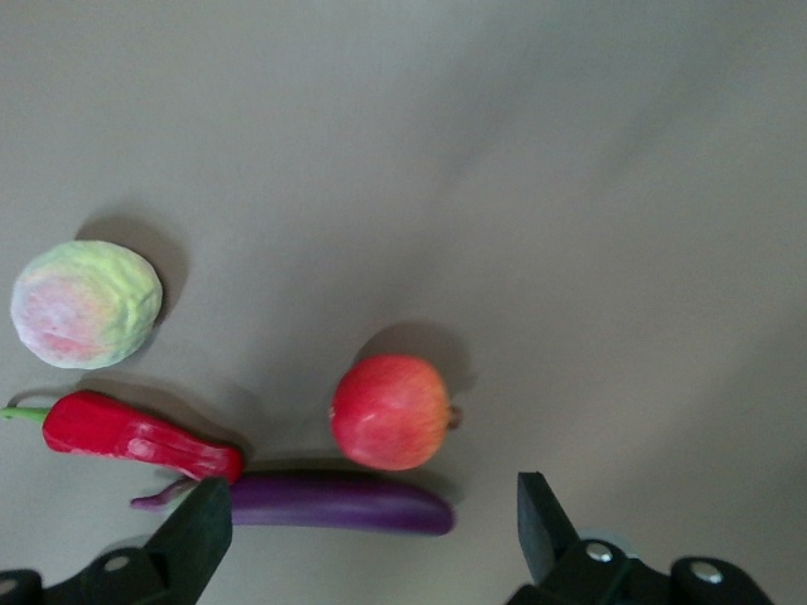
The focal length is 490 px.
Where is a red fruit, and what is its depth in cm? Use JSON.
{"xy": [394, 415], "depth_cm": 30.3}
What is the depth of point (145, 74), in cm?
27.9
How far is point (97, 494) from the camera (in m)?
0.40
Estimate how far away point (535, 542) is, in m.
0.13
